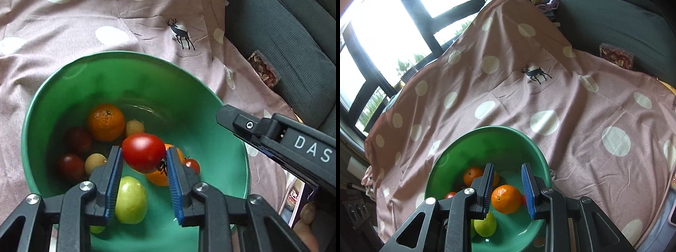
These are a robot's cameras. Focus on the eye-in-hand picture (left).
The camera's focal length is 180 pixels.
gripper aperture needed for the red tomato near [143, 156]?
30 millimeters
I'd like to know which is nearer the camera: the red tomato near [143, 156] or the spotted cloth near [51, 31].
The red tomato
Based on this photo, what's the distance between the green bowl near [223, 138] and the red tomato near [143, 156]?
119 millimeters
